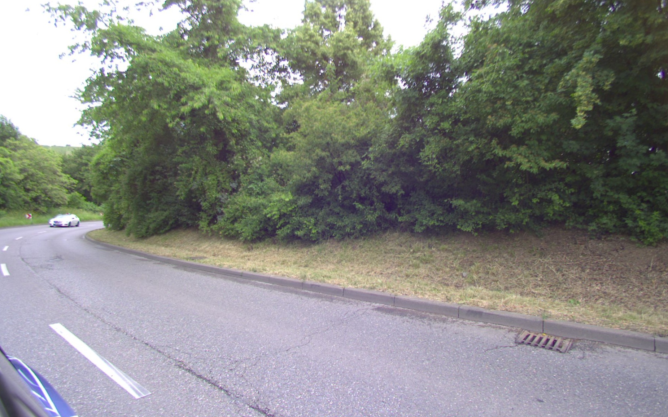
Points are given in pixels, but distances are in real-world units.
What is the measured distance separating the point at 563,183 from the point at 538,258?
4.29 ft

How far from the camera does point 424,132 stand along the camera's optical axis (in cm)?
712

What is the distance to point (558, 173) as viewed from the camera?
22.7ft

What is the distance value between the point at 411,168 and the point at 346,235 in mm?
2539

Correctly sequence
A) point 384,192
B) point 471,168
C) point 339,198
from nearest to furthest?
point 471,168, point 384,192, point 339,198

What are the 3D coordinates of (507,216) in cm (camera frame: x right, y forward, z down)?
(321, 674, 14)

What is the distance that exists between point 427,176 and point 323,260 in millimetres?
3146

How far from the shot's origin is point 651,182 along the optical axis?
235 inches

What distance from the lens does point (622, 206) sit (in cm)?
609

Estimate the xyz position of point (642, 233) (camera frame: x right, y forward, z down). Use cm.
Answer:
(498, 592, 38)

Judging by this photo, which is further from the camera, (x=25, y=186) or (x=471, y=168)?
(x=25, y=186)

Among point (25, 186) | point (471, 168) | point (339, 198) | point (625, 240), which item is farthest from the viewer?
point (25, 186)

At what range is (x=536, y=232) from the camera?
6.94m

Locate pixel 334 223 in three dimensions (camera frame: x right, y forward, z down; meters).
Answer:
(-0.01, 9.53, 0.39)

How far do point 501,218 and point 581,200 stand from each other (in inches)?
53.9

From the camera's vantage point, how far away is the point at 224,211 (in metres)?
12.5

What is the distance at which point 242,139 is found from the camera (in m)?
13.1

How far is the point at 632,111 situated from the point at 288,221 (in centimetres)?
785

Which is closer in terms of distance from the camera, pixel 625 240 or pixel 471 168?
pixel 625 240

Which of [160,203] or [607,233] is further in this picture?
[160,203]

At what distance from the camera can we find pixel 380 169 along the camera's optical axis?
8.46 m

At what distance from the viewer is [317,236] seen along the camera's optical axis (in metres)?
9.77

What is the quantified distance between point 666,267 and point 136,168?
1967 cm
